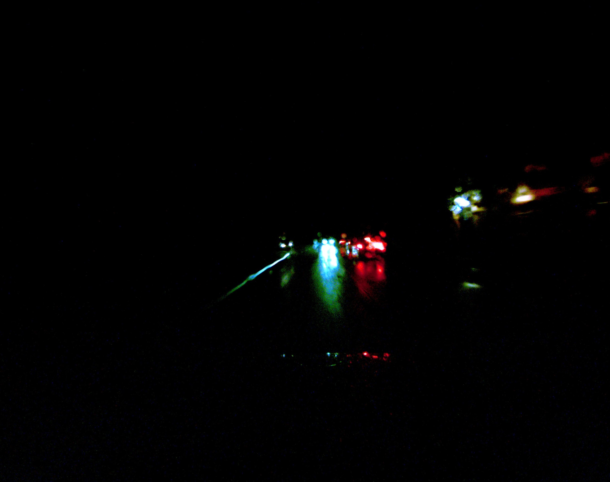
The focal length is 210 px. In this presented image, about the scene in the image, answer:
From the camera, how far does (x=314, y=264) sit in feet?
45.8

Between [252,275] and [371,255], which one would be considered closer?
[252,275]

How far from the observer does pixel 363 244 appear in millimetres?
15807

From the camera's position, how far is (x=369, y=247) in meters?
15.7

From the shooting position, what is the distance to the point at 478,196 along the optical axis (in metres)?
18.2

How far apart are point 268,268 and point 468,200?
21399mm

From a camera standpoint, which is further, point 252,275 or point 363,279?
point 252,275

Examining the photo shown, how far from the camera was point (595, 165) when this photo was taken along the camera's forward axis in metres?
14.9

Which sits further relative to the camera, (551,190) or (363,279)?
(551,190)

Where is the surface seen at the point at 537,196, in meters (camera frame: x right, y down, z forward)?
(17.35, -3.51, 16.07)

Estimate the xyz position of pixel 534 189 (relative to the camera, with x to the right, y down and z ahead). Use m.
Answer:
(17.21, -4.07, 16.14)

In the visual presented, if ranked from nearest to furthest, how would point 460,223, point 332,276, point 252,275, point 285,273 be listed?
point 332,276 → point 252,275 → point 285,273 → point 460,223

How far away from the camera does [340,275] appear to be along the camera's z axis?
9695 mm

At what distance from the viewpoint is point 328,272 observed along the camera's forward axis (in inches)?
414

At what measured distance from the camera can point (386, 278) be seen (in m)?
8.40

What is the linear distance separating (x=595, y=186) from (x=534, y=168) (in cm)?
357

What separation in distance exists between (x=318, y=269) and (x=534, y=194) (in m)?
17.9

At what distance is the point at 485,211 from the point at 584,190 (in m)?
5.60

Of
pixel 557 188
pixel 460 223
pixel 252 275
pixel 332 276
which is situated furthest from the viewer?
pixel 460 223

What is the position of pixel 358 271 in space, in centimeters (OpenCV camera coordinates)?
(250, 136, 1028)

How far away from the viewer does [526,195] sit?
1636 centimetres

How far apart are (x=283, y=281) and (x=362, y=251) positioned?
855 centimetres

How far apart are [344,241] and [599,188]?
24.3m
